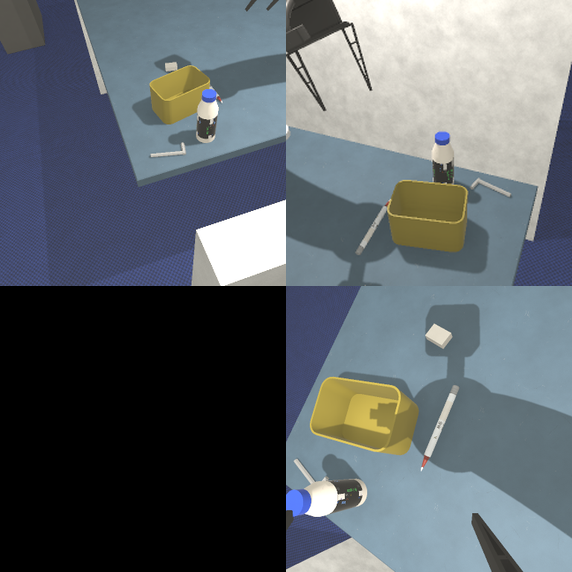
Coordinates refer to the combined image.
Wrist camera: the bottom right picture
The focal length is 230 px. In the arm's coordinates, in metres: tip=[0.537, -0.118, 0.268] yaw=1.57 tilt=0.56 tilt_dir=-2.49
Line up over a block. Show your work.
Block: pixel (438, 336)
Where the gripper would land: (454, 485)
Error right in the image ≈ -0.013 m
Error up in the image ≈ 0.236 m
Image right, in the arm's axes = (cos(yaw), sin(yaw)) = (cos(1.57), sin(1.57)) = (0.001, 1.000)
Image up, in the arm's axes = (-sin(yaw), cos(yaw)) = (-1.000, 0.001)
Move = error right × image right + error up × image up = -0.013 × (0.001, 1.000) + 0.236 × (-1.000, 0.001) = (-0.236, -0.013) m
New position = tip + move = (0.537, -0.118) + (-0.236, -0.013) = (0.301, -0.131) m
Length of the move = √((-0.236)² + (-0.013)²) = 0.236 m
Lined up before the move (within 0.02 m)? 0.236 ≥ 0.02, so no
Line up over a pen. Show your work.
Pen: pixel (440, 424)
Where the gripper would land: (454, 485)
Error right in the image ≈ -0.015 m
Error up in the image ≈ 0.089 m
Image right, in the arm's axes = (cos(yaw), sin(yaw)) = (cos(1.57), sin(1.57)) = (0.001, 1.000)
Image up, in the arm's axes = (-sin(yaw), cos(yaw)) = (-1.000, 0.001)
Move = error right × image right + error up × image up = -0.015 × (0.001, 1.000) + 0.089 × (-1.000, 0.001) = (-0.089, -0.015) m
New position = tip + move = (0.537, -0.118) + (-0.089, -0.015) = (0.448, -0.133) m
Length of the move = √((-0.089)² + (-0.015)²) = 0.090 m
Lined up before the move (within 0.02 m)? 0.090 ≥ 0.02, so no
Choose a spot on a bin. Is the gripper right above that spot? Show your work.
Bin: pixel (365, 415)
Where the gripper would land: (454, 485)
Error right in the image ≈ -0.151 m
Error up in the image ≈ 0.116 m
Image right, in the arm's axes = (cos(yaw), sin(yaw)) = (cos(1.57), sin(1.57)) = (0.001, 1.000)
Image up, in the arm's axes = (-sin(yaw), cos(yaw)) = (-1.000, 0.001)
Move = error right × image right + error up × image up = -0.151 × (0.001, 1.000) + 0.116 × (-1.000, 0.001) = (-0.116, -0.151) m
New position = tip + move = (0.537, -0.118) + (-0.116, -0.151) = (0.421, -0.269) m
Length of the move = √((-0.116)² + (-0.151)²) = 0.190 m
Lined up (within 0.02 m)? 0.190 ≥ 0.02, so no
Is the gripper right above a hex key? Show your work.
Hex key: pixel (306, 472)
Where the gripper would land: (454, 485)
Error right in the image ≈ -0.271 m
Error up in the image ≈ 0.014 m
Image right, in the arm's axes = (cos(yaw), sin(yaw)) = (cos(1.57), sin(1.57)) = (0.001, 1.000)
Image up, in the arm's axes = (-sin(yaw), cos(yaw)) = (-1.000, 0.001)
Move = error right × image right + error up × image up = -0.271 × (0.001, 1.000) + 0.014 × (-1.000, 0.001) = (-0.014, -0.271) m
New position = tip + move = (0.537, -0.118) + (-0.014, -0.271) = (0.523, -0.389) m
Length of the move = √((-0.014)² + (-0.271)²) = 0.271 m
Lined up (within 0.02 m)? 0.271 ≥ 0.02, so no
